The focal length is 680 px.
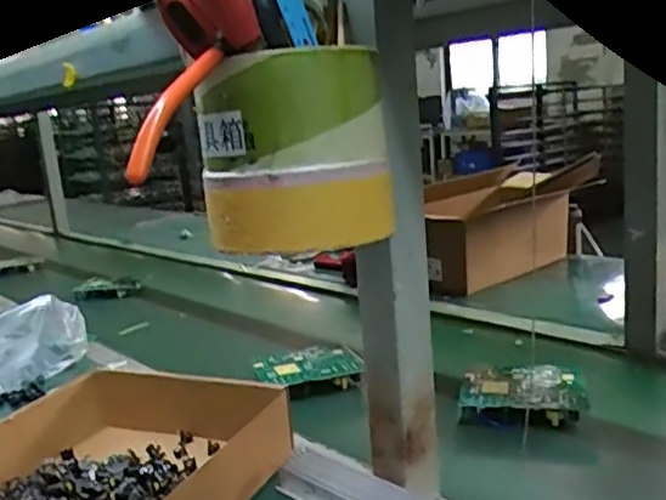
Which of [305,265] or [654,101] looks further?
[305,265]

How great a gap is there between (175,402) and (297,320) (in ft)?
3.20

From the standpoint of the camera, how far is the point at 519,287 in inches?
48.92

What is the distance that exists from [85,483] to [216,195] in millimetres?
290

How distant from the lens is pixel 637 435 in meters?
0.67

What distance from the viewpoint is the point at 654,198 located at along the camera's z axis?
0.80 m

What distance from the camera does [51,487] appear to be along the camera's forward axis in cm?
55.9

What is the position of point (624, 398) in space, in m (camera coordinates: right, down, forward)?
(0.316, 0.162, 0.739)

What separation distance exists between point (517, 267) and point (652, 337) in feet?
1.31

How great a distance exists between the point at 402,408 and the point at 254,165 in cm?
23.1

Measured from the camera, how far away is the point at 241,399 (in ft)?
2.25

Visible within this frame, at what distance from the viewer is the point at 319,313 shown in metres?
1.66

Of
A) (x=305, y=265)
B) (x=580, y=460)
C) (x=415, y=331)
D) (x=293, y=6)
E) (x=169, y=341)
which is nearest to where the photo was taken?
(x=293, y=6)

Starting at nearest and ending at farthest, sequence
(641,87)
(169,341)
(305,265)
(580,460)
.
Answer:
1. (580,460)
2. (641,87)
3. (169,341)
4. (305,265)

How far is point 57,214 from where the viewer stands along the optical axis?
2.50 metres

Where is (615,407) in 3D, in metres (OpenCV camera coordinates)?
(0.299, 0.167, 0.721)

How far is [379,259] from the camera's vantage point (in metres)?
0.50

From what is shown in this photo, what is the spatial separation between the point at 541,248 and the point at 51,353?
839mm

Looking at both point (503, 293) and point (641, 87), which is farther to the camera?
point (503, 293)

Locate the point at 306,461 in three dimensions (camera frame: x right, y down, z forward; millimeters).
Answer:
(-23, 185, 595)

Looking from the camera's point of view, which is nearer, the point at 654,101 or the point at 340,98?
the point at 340,98

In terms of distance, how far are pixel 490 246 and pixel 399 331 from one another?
68.9 centimetres

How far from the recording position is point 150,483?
1.941ft
